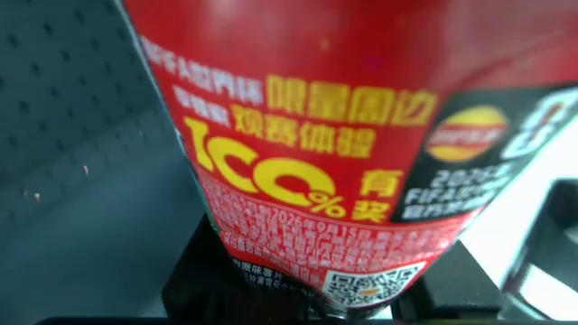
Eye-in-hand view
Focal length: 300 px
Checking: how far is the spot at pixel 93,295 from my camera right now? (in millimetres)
256 mm
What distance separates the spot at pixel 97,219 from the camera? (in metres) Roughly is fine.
0.29 m
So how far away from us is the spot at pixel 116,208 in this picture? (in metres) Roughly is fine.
0.30 m
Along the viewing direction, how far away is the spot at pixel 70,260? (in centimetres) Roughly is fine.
27 cm
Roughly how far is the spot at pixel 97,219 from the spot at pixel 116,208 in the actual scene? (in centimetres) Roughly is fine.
2 cm
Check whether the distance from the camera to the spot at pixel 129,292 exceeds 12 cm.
yes
